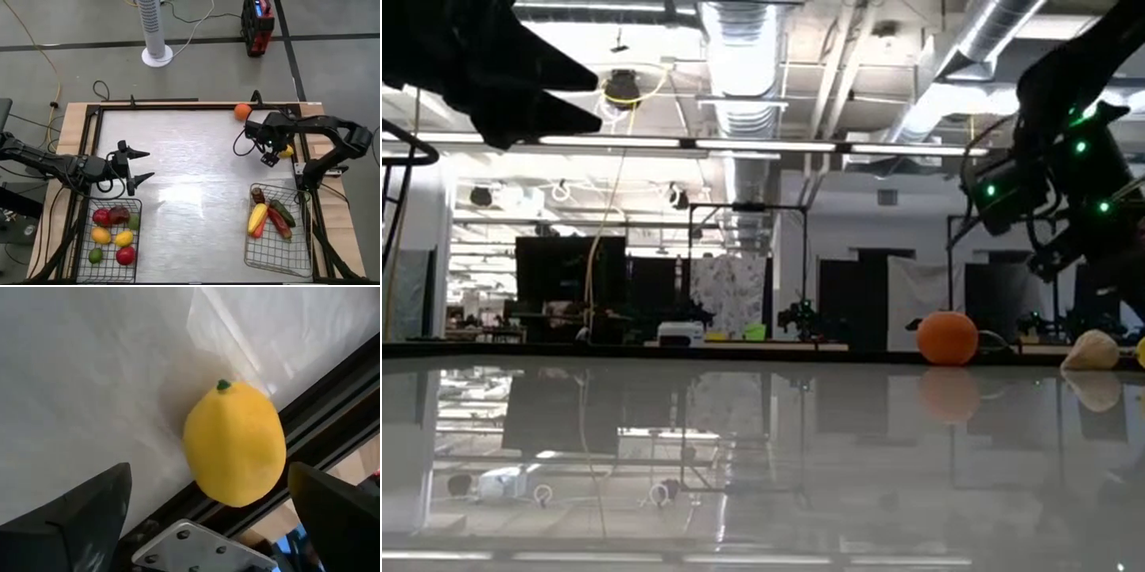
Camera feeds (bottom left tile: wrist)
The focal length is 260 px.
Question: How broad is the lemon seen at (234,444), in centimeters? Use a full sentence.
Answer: The estimated width of the lemon seen at (234,444) is 4.9 centimeters.

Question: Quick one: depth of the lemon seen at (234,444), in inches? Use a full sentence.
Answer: The z-distance from the camera to the lemon seen at (234,444) is 4.0 inches.

